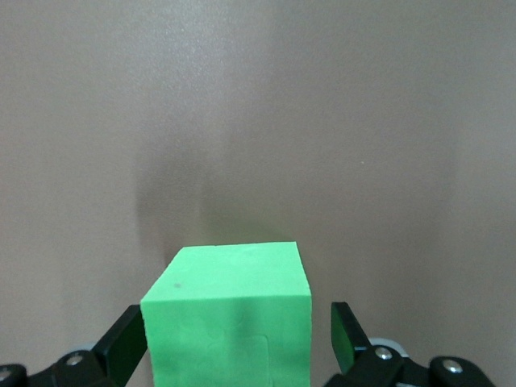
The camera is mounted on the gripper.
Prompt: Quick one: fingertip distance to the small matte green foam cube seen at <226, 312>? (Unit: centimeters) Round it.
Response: 6

